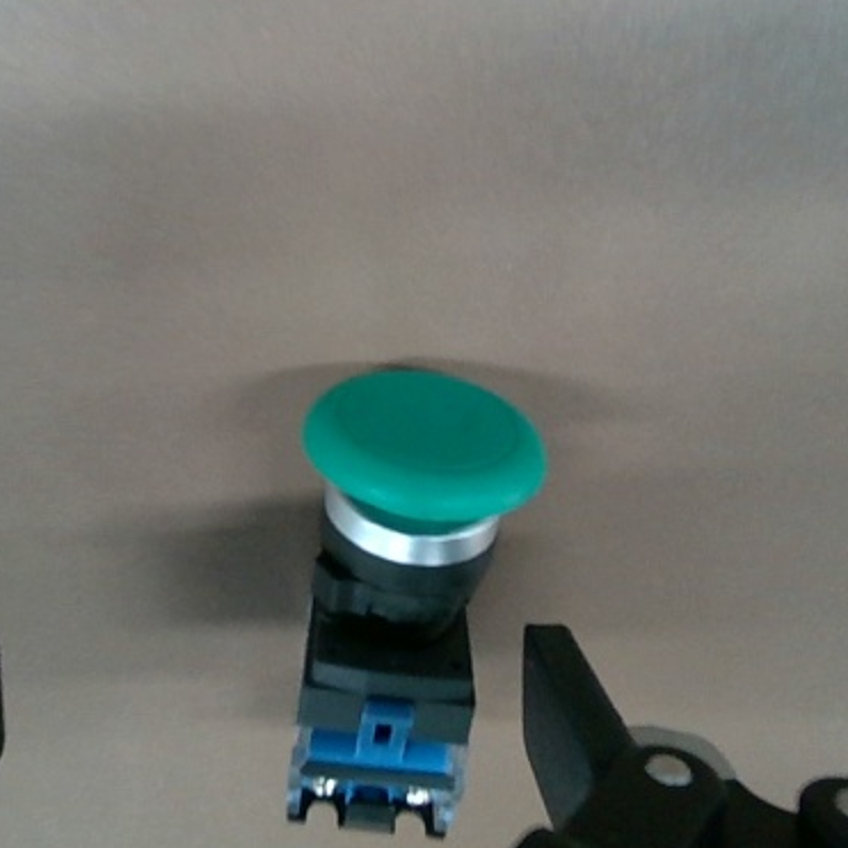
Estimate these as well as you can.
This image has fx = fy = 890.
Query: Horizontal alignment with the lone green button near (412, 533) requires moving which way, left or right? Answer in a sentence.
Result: With the gripper as reference, the lone green button near (412, 533) sits to the right.
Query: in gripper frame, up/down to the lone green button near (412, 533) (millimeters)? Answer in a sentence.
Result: The up/down move of the end effector in its own frame that lines it up with the lone green button near (412, 533) is 31 mm up.
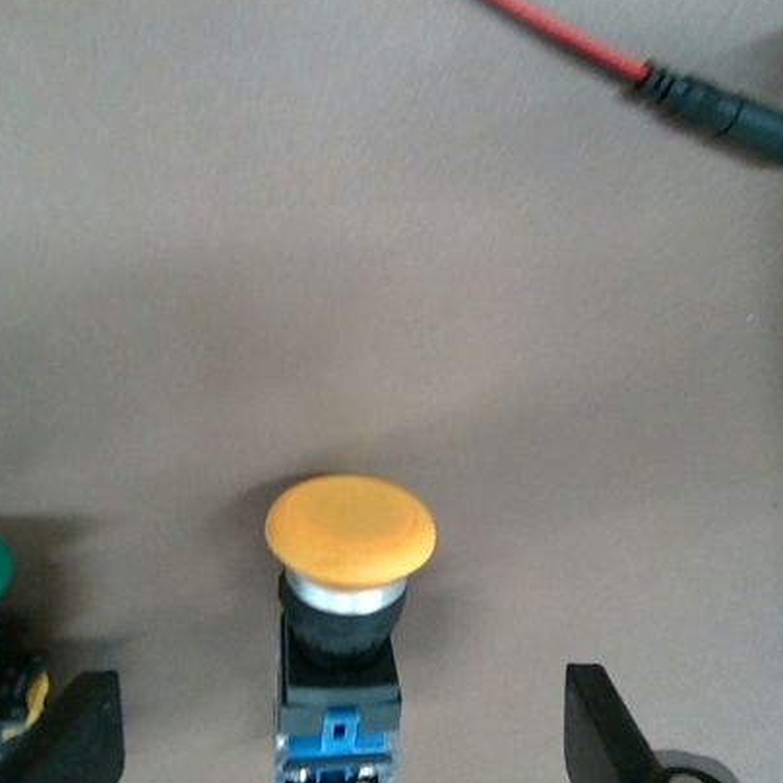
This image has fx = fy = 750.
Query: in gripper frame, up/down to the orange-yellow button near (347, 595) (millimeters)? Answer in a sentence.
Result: The up/down move of the end effector in its own frame that lines it up with the orange-yellow button near (347, 595) is 19 mm up.
